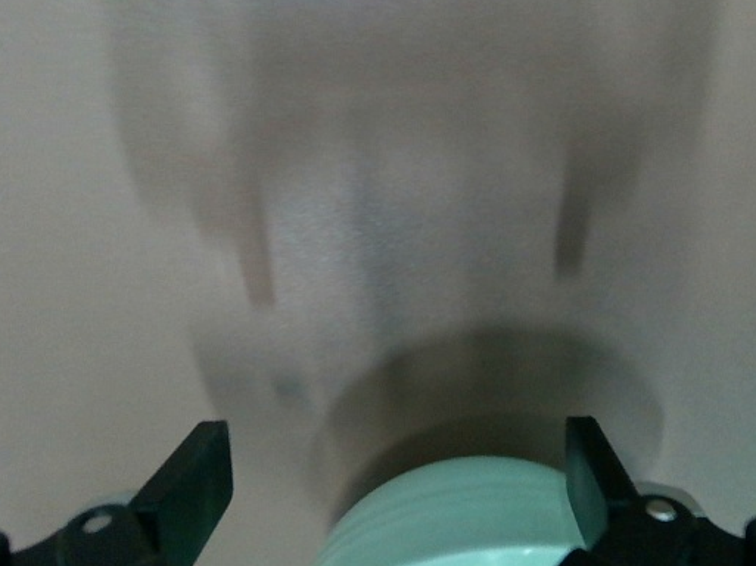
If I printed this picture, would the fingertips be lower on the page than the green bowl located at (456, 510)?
no
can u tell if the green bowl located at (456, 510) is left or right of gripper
right
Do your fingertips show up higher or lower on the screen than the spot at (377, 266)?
lower
